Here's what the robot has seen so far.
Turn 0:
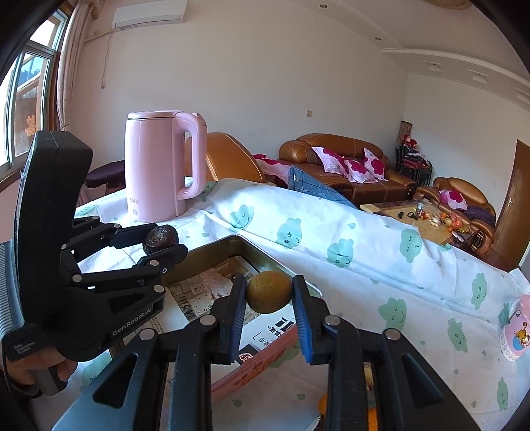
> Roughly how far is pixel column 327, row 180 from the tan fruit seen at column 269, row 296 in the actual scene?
182.5 cm.
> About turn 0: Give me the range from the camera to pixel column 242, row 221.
37.4 cm.
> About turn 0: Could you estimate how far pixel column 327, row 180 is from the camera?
178.0 cm.
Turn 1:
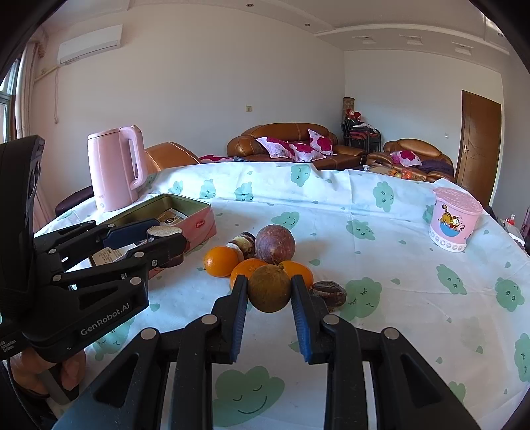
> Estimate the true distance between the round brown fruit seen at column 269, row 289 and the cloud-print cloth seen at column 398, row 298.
16.6 cm.
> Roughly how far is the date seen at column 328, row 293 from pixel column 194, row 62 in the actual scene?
274.6 cm.
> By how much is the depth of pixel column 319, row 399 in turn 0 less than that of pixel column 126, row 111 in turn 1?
139.5 cm.
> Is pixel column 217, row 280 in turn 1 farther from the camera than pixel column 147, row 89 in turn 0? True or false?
False.
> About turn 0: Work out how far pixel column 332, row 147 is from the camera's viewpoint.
238.4 cm.
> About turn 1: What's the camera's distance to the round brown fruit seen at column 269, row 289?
10.7 cm.
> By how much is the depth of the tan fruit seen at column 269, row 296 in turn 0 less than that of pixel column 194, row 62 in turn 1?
161.8 cm.
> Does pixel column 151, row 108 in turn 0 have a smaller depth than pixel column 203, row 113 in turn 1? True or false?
True.
